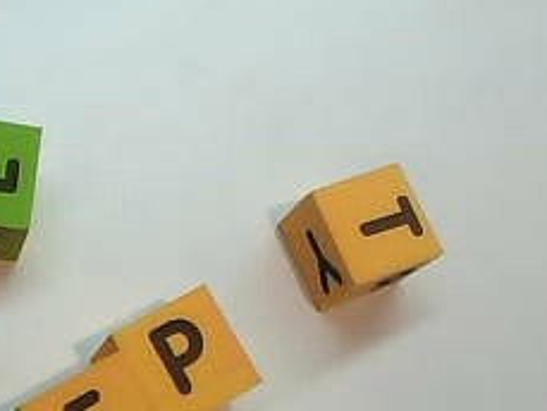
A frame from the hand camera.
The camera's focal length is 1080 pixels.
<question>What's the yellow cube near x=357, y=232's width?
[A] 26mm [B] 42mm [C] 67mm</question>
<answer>[C] 67mm</answer>
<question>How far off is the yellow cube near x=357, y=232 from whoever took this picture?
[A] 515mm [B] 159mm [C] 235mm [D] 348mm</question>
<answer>[A] 515mm</answer>
